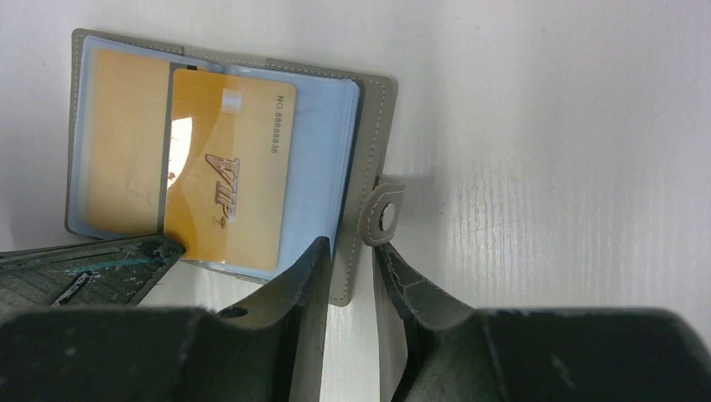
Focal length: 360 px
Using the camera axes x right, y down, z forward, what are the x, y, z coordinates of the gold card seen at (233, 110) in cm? [-5.2, -4.0, 15.8]
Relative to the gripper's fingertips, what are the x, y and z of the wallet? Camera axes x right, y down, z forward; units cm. [0.7, -6.5, 0.5]
